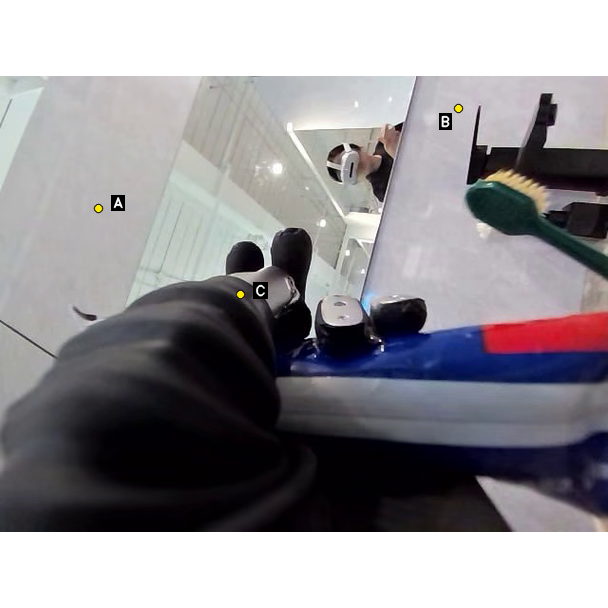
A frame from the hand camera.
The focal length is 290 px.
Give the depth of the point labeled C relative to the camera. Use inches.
3.2
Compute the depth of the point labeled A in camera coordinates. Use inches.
37.1
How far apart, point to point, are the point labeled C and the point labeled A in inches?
43.4
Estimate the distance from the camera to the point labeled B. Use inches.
19.6
